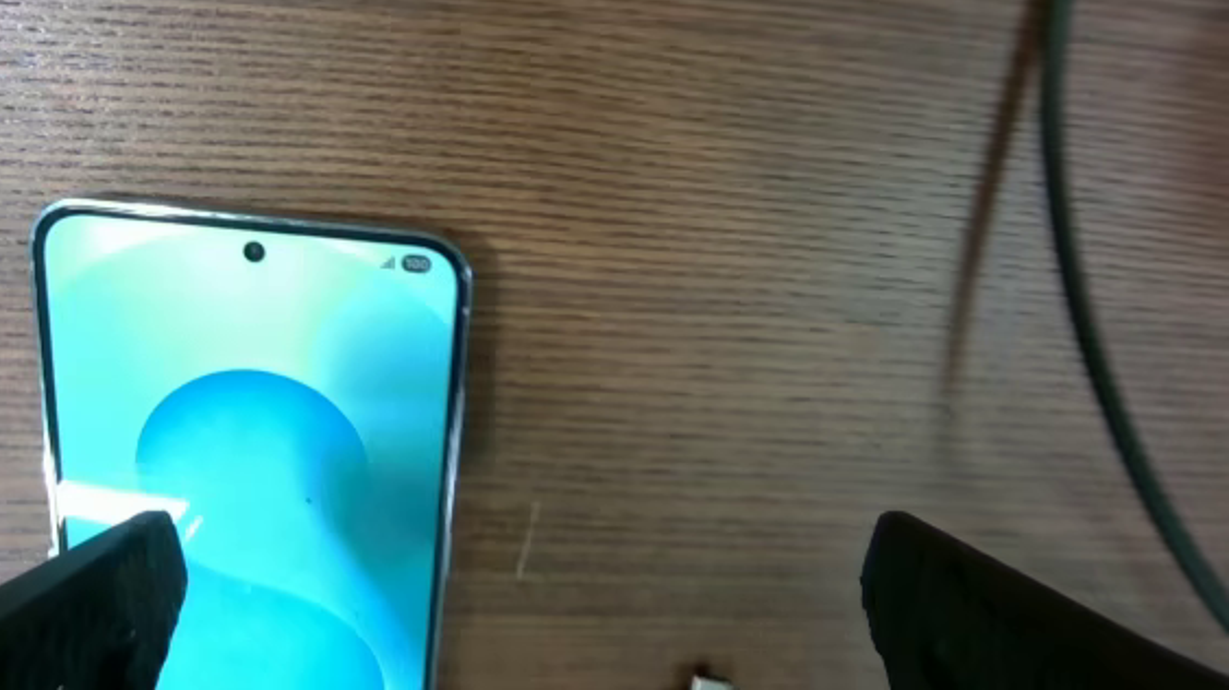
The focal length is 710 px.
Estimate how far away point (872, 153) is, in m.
0.130
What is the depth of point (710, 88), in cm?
12.4
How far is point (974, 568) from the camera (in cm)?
7.5
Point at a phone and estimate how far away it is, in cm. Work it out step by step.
Location: (256, 337)
Edges: (47, 438), (454, 468)
Apparent span = √((454 - 47)² + (468 - 438)²) = 408 px
Physical span ≈ 7.0 cm
Depth = focal length × physical span / apparent span = 710 × 7.0 / 408 = 12.2 cm
